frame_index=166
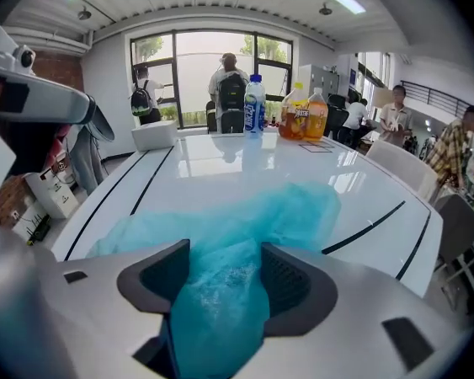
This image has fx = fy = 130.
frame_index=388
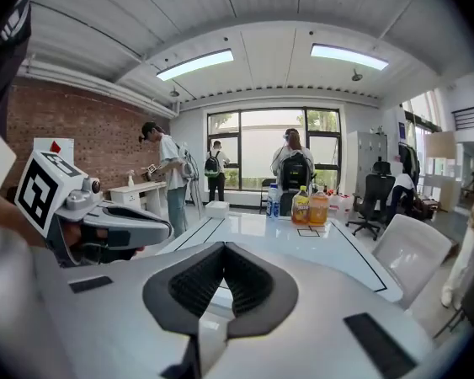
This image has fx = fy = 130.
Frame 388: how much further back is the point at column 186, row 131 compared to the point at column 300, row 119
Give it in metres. 0.43 meters.
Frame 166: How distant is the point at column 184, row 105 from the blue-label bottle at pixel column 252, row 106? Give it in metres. 2.77 meters.
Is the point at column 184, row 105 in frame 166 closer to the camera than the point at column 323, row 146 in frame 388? Yep.
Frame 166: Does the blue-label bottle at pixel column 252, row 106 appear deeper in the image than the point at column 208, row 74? Nope.
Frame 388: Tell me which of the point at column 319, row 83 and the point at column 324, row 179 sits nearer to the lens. The point at column 319, row 83.
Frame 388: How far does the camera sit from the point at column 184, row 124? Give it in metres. 3.27 meters.
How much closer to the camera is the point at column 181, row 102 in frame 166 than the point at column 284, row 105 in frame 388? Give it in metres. 0.54 meters.
